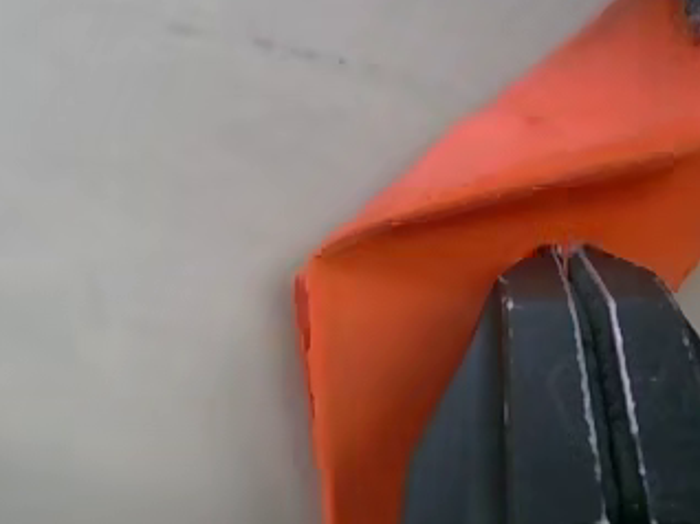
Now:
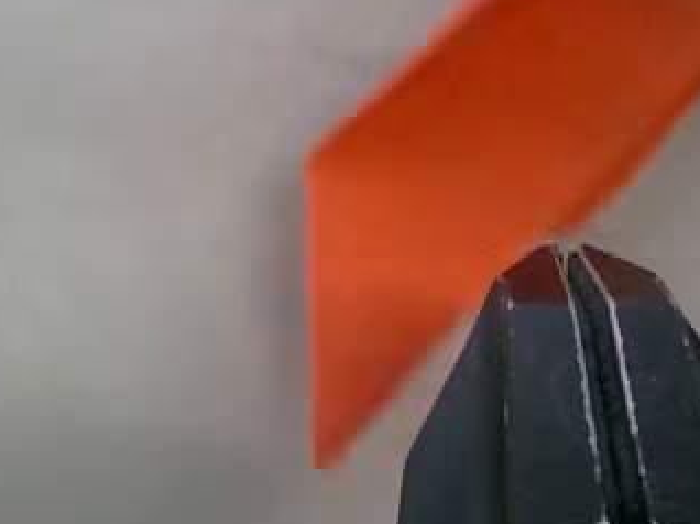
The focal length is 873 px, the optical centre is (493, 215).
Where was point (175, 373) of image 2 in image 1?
[36, 499]
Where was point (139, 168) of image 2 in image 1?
[17, 189]
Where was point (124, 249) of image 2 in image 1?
out of view
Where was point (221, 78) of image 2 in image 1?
[148, 81]
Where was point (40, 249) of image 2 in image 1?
out of view
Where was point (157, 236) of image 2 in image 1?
[32, 286]
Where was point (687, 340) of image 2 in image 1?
on the gripper
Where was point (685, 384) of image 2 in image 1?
on the gripper
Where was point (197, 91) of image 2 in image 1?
[112, 95]
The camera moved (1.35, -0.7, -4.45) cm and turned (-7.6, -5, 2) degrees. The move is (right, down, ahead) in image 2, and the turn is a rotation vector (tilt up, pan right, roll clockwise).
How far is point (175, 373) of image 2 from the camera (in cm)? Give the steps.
In image 1: (36, 499)
Lens distortion: small
Corrected for the turn = (36, 499) rotated by (7.6, 5, -2) degrees = (150, 380)
Shift in x = 150 - 175 = -25 px
Pixels from centre = 150 - 493 = -343 px
Depth = (focal length · move right - pixels from centre · move ahead) / shift = (873 · 1.35 - (-343) · (-4.45)) / (-25) = (1178.55 - 1526.35) / (-25) = -347.8 / (-25) = 13.9 cm
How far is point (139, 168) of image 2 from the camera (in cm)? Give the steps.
In image 1: (17, 189)
Lens distortion: small
Corrected for the turn = (17, 189) rotated by (7.6, 5, -2) degrees = (104, 90)
Shift in y = 90 - 168 = -78 px
Pixels from centre = 90 - 215 = -125 px
Depth = (focal length · move down - pixels from centre · move ahead) / shift = (873 · (-0.7) - (-125) · (-4.45)) / (-78) = (-611.1 - 556.25) / (-78) = -1167.35 / (-78) = 15.0 cm
